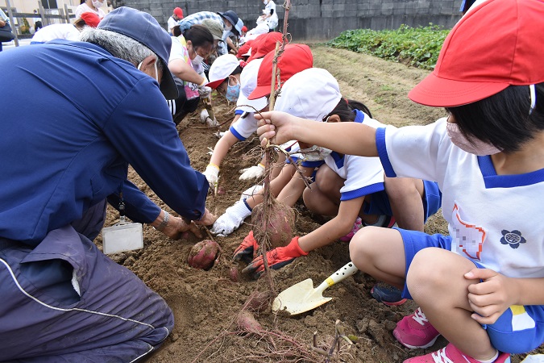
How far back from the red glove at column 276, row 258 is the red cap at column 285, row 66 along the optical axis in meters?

~0.22 m

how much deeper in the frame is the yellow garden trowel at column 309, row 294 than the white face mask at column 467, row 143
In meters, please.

~0.34 m

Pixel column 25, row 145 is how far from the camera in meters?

~1.04 m

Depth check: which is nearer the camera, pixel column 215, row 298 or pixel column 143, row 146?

pixel column 143, row 146

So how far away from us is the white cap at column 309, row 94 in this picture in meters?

~1.37 m

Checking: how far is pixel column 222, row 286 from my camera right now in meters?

~1.41 m

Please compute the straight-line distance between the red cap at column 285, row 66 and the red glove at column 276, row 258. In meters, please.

~0.65 m

